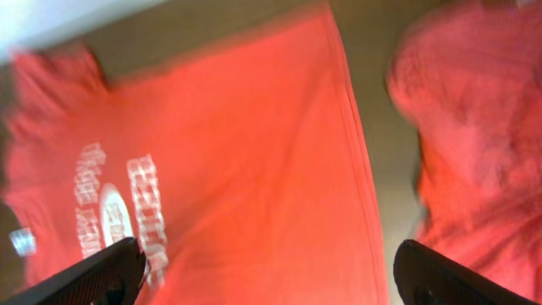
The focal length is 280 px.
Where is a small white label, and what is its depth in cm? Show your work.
Location: (23, 241)
Opposite edges: (19, 230), (29, 254)
Size in pixels = sqrt((29 - 19)^2 + (254 - 230)^2) = 26 px
True size ≈ 5.2 cm
Distance = focal length * true size / size in pixels = 280 * 5.2 / 26 = 56.0 cm
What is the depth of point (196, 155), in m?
0.468
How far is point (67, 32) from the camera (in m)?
0.530
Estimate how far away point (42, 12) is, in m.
0.470
